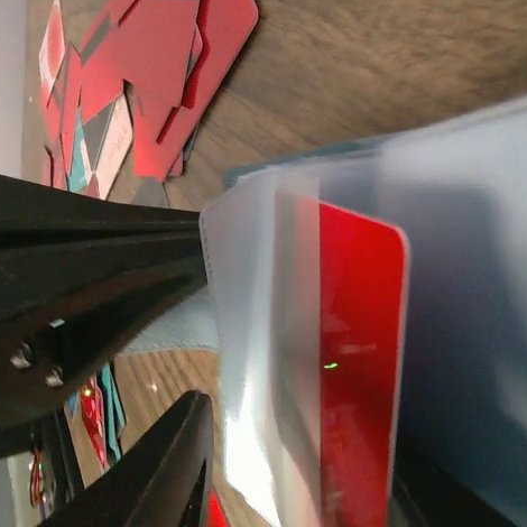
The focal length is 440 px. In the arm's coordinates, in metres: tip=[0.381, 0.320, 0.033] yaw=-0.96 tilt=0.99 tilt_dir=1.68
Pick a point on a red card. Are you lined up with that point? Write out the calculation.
Red card: pixel (358, 417)
Going straight down, the gripper lands at: (339, 397)
Offset right in the image ~ 0.025 m
Offset up in the image ~ 0.008 m, ignoring height (the point only appears below the landing spot because of the viewpoint)
Image right, in the arm's axes = (cos(yaw), sin(yaw)) = (cos(-0.96), sin(-0.96)) = (0.574, -0.819)
Image up, in the arm's axes = (-sin(yaw), cos(yaw)) = (0.819, 0.574)
Move = offset right * image right + offset up * image up = 0.025 * (0.574, -0.819) + 0.008 * (0.819, 0.574) = (0.021, -0.016) m
Target = tip + move = (0.381, 0.320) + (0.021, -0.016) = (0.402, 0.304) m
Length of the move = sqrt(0.021**2 + (-0.016)**2) = 0.026 m
Lined up (within 0.02 m)? 0.026 >= 0.02, so no
